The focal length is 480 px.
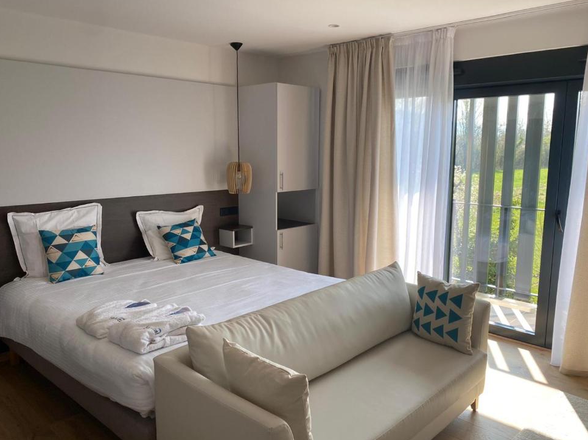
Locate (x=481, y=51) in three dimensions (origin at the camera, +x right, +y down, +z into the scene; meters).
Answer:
(1.46, -1.32, 3.77)

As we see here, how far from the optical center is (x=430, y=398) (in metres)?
2.26

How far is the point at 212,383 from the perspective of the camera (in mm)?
1861

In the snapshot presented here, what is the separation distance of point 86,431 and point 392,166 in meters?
3.06

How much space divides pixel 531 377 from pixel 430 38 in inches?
106

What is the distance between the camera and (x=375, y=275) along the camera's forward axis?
9.83ft

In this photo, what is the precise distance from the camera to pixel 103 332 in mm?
2474

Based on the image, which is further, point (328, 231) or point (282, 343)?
point (328, 231)

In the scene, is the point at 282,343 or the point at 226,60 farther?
the point at 226,60

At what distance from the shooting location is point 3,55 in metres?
3.32

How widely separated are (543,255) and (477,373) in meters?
1.50

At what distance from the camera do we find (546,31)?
345 cm

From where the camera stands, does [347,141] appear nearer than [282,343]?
No

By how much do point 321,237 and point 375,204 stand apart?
0.72 m

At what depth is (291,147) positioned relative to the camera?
465 centimetres

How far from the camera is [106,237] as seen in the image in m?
3.98

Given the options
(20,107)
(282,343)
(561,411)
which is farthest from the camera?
(20,107)

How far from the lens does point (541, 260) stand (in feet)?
12.2

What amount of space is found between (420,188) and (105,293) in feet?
8.69

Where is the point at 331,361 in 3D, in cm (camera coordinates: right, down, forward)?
(19, 71, 243)

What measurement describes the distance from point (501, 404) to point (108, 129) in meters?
3.48

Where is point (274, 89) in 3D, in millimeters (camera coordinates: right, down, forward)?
(-178, -1208, 4455)

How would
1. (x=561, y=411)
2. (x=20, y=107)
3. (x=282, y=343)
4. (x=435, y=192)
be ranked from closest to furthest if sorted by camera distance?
(x=282, y=343), (x=561, y=411), (x=20, y=107), (x=435, y=192)
